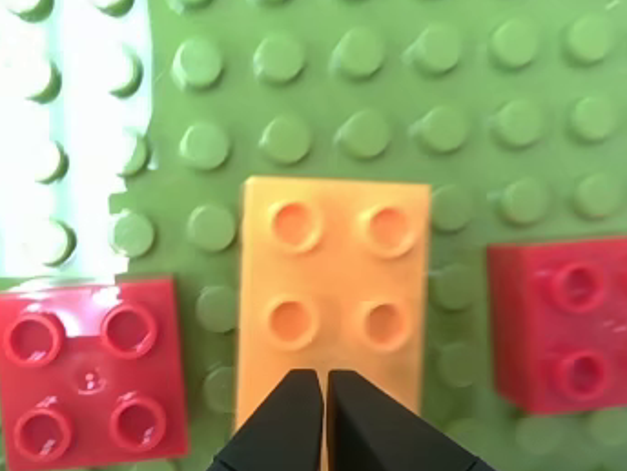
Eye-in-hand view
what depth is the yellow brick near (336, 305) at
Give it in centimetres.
about 12.7 cm
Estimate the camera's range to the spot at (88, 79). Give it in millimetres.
about 146 mm
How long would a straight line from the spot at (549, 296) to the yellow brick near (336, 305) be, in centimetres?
about 4.4 cm
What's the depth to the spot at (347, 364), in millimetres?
about 127 mm
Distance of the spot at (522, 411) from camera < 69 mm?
no
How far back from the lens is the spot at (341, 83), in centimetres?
about 15.3 cm
